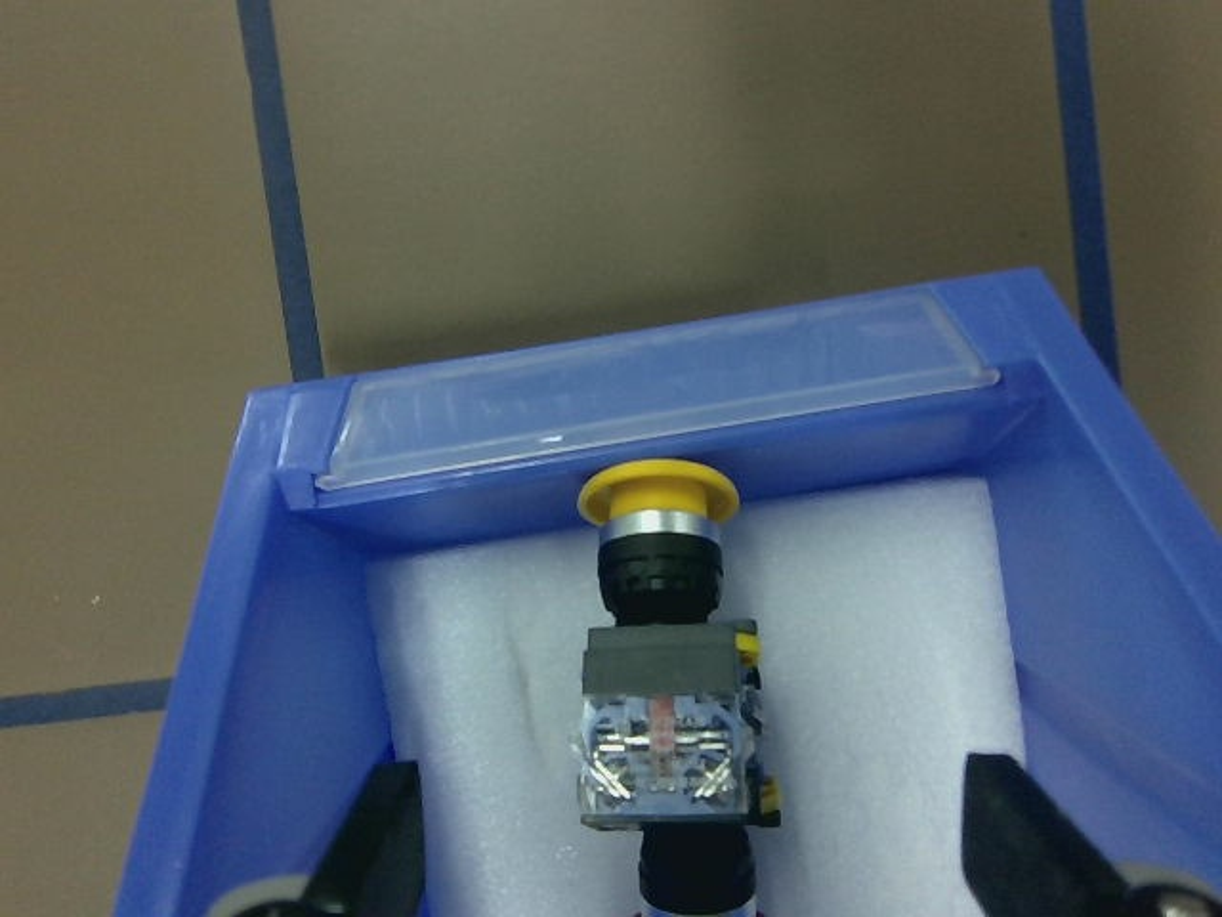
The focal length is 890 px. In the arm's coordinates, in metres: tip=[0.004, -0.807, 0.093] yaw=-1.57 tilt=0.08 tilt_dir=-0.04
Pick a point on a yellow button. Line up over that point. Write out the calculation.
Yellow button: at (663, 639)
Where the gripper would land: (674, 723)
Gap right in the picture ≈ -0.002 m
Gap up in the picture ≈ 0.018 m
Picture right, in the arm's axes = (cos(yaw), sin(yaw)) = (cos(-1.57), sin(-1.57)) = (0.001, -1.000)
Picture up, in the arm's axes = (-sin(yaw), cos(yaw)) = (1.000, 0.001)
Move = gap right * picture right + gap up * picture up = -0.002 * (0.001, -1.000) + 0.018 * (1.000, 0.001) = (0.018, 0.002) m
Target = tip + move = (0.004, -0.807) + (0.018, 0.002) = (0.022, -0.805) m
Distance to move = sqrt(0.018^2 + 0.002^2) = 0.018 m
Lined up already (within 0.02 m)? 0.018 < 0.02, so yes
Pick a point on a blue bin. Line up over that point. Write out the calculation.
Blue bin: at (203, 747)
Where the gripper would land: (674, 723)
Gap right in the picture ≈ -0.090 m
Gap up in the picture ≈ 0.006 m (as if seen from straight overhead; perspective puts the point's pixel below the landing spot)
Picture right, in the arm's axes = (cos(yaw), sin(yaw)) = (cos(-1.57), sin(-1.57)) = (0.001, -1.000)
Picture up, in the arm's axes = (-sin(yaw), cos(yaw)) = (1.000, 0.001)
Move = gap right * picture right + gap up * picture up = -0.090 * (0.001, -1.000) + 0.006 * (1.000, 0.001) = (0.006, 0.090) m
Target = tip + move = (0.004, -0.807) + (0.006, 0.090) = (0.010, -0.717) m
Distance to move = sqrt(0.006^2 + 0.090^2) = 0.090 m
Lined up already (within 0.02 m)? 0.090 >= 0.02, so no
